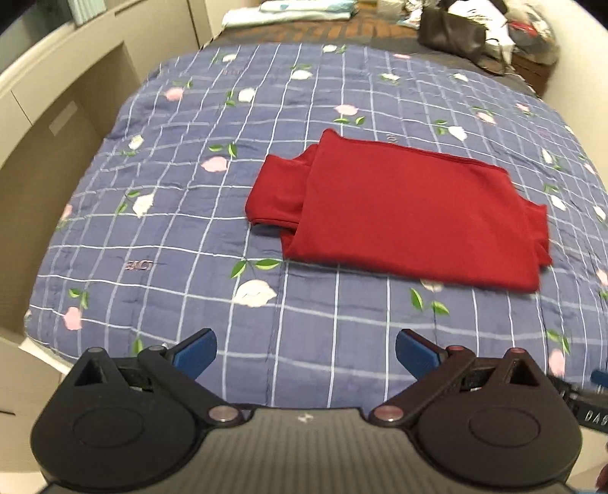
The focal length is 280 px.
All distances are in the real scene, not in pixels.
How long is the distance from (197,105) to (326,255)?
1.743 ft

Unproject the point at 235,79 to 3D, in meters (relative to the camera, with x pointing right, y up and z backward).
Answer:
(-0.187, 0.484, -0.611)

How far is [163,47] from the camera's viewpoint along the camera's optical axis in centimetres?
111.9

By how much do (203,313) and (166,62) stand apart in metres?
0.880

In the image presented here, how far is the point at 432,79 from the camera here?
0.616 meters

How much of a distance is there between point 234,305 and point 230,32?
1.293m

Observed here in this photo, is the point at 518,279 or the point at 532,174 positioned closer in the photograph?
the point at 518,279

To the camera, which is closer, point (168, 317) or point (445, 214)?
point (168, 317)

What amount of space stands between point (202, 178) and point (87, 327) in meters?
0.330

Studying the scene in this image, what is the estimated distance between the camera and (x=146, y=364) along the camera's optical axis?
7.8 centimetres

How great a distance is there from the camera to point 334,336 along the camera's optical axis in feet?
1.128

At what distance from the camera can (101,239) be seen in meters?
0.414

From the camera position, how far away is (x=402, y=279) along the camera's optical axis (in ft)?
1.215

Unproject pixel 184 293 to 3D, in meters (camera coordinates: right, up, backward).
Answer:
(-0.171, -0.041, -0.365)

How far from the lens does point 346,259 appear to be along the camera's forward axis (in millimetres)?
364

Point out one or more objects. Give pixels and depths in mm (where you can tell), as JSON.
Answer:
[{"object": "beige cabinet", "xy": [49, 113]}, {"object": "red garment", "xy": [410, 216], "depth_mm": 392}, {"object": "blue checked quilt", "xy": [213, 236], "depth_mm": 412}, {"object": "dark bag", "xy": [452, 34]}]

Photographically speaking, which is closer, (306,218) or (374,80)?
(306,218)

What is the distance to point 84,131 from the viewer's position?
1.206 meters
